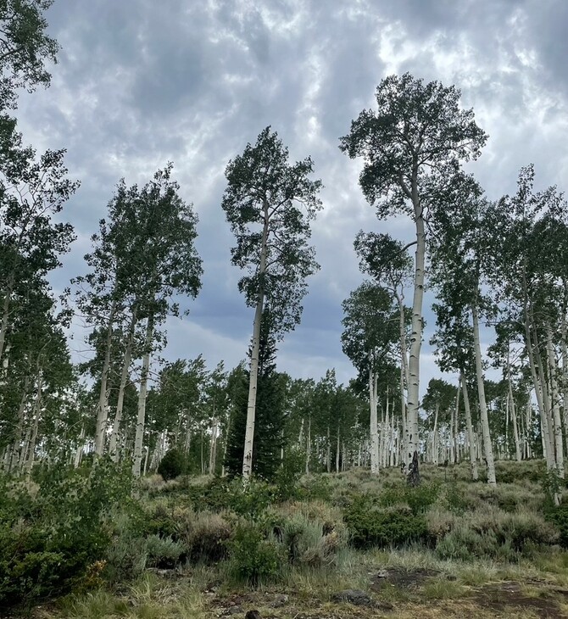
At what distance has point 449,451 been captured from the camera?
6544cm

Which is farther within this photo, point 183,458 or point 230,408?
point 230,408

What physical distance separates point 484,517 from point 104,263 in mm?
15348

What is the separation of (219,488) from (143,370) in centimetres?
649

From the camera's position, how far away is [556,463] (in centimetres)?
1603

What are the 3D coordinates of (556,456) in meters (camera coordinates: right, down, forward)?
(10.70, 5.78, 17.59)

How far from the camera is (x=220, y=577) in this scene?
6137mm

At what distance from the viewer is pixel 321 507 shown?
33.5 feet

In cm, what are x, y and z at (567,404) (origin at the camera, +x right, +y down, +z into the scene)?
(1255, 418, 1983)

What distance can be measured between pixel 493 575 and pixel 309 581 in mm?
2888

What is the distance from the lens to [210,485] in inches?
690

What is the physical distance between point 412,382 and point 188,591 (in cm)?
939

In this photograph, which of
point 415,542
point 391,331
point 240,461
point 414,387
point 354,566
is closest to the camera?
point 354,566

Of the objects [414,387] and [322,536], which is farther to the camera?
[414,387]

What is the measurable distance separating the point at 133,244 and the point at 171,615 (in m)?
14.9

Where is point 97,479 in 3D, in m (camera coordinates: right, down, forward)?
(-2.39, 2.18, 5.75)

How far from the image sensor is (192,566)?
673cm

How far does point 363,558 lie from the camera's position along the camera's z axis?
743cm

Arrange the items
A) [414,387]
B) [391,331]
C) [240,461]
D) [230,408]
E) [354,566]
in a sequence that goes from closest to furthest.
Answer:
[354,566], [414,387], [240,461], [391,331], [230,408]

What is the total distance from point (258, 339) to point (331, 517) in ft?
25.5

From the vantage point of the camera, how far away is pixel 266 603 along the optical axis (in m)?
5.21

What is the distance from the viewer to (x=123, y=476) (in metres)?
6.27
